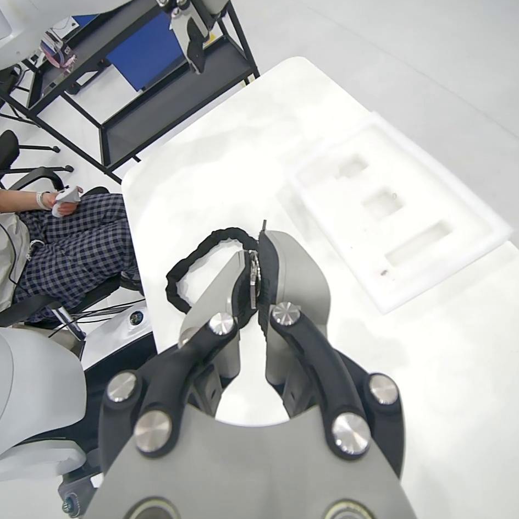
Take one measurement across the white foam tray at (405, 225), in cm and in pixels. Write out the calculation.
True span ≈ 21.0 cm
Edge pixels: (335, 248), (446, 169)
Span in the image = √((446 - 335)² + (248 - 169)²) = 136 px
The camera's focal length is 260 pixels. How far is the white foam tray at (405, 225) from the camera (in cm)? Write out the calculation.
Depth = focal length · true span / span in the image = 260 · 21.0 / 136 = 40.1 cm
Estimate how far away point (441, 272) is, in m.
0.35
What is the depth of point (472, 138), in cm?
104.8
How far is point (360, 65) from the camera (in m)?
1.42
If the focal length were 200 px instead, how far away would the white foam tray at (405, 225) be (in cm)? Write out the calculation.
Depth = focal length · true span / span in the image = 200 · 21.0 / 136 = 30.9 cm
